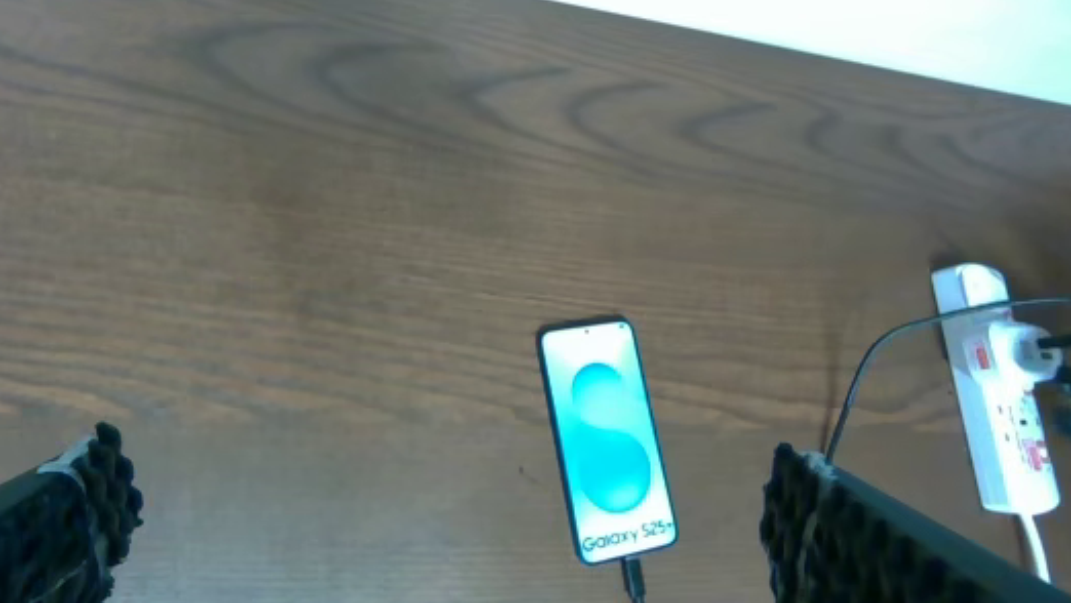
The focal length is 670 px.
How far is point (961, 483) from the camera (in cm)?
54.6
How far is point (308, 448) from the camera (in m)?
0.42
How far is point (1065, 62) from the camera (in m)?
0.66
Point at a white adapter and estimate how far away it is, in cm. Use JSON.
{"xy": [1004, 364], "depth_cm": 52.4}
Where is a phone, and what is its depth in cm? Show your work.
Position in the image: (598, 394)
Edges: (584, 320), (628, 554)
Size in the image = √((628 - 584)² + (554 - 320)²) = 238 px
Physical size ≈ 16.0 cm
Distance from the camera = focal length × physical size / size in the image = 670 × 16.0 / 238 = 45.0 cm
